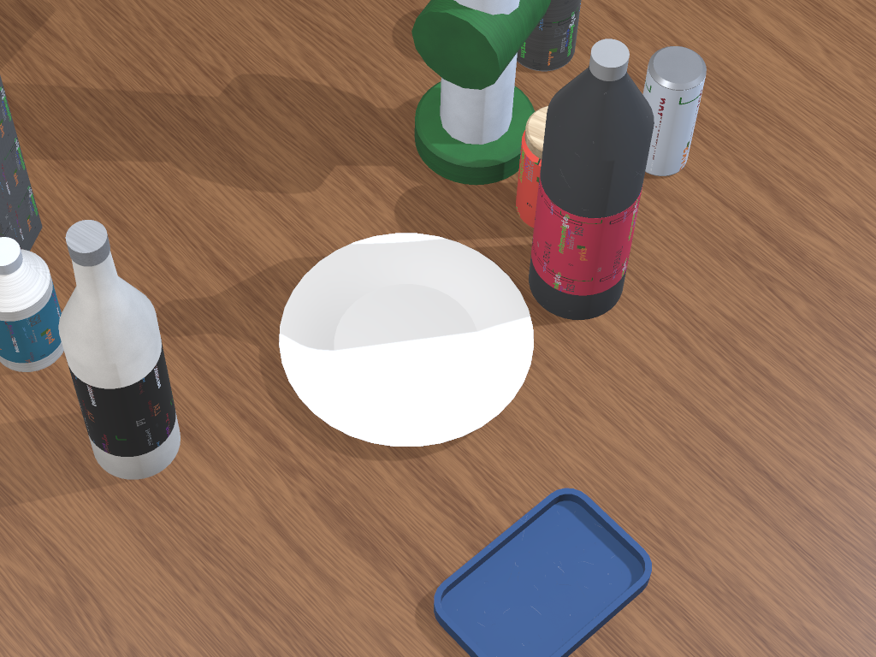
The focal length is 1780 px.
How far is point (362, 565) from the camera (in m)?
1.482
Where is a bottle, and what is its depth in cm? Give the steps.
Location: (116, 362)
Opposite edges: (68, 362), (160, 336)
Size in pixels = √((160 − 68)² + (362 − 336)²) = 96 px
Real size ≈ 7.4 cm
Depth = focal length × real size / size in pixels = 1780 × 7.4 / 96 = 137.2 cm
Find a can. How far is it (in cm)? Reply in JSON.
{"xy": [672, 106], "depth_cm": 162.3}
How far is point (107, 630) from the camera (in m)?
1.446
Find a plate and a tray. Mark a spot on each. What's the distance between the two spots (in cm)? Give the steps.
Plate: at (406, 340), depth ≈ 160.1 cm
Tray: at (544, 582), depth ≈ 147.4 cm
Gap in the image plane ≈ 23.1 cm
Depth gap = 160.1 − 147.4 = 12.7 cm
Straight-line distance = √(gap in the image plane² + depth gap²) = √(23.1² + 12.7²) = 26.4 cm
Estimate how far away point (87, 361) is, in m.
1.367
